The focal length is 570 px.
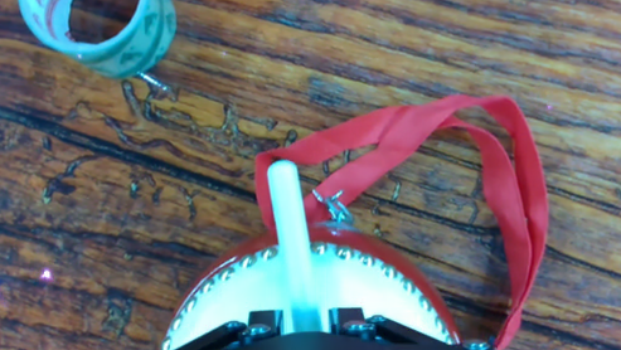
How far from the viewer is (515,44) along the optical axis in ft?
1.363

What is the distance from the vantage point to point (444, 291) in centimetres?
40.7

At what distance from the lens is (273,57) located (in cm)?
42.3

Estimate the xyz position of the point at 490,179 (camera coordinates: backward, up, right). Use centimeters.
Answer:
(-40.4, -0.3, 12.8)

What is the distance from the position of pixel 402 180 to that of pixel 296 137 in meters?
0.083

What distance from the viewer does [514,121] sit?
0.395 meters

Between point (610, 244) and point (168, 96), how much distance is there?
336 mm

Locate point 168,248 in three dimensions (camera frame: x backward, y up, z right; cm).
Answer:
(-41.7, -5.4, -10.4)

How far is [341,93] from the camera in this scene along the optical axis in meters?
0.419

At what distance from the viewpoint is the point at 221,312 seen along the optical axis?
30.3 centimetres

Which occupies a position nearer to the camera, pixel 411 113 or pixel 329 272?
pixel 329 272

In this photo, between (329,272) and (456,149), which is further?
(456,149)

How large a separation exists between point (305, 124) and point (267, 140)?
0.030 metres

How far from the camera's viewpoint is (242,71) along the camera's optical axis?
424 millimetres

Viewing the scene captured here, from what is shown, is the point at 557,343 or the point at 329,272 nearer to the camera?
the point at 329,272

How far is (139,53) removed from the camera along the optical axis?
39.4 cm

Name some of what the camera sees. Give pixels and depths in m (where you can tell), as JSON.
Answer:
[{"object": "red strap", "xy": [495, 179], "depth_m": 0.402}, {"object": "wood-grain worktop", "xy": [53, 229], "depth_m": 0.421}, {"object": "drum", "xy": [324, 295]}, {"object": "patterned tape roll", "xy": [98, 3], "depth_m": 0.432}, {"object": "white drumstick", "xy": [290, 242]}]
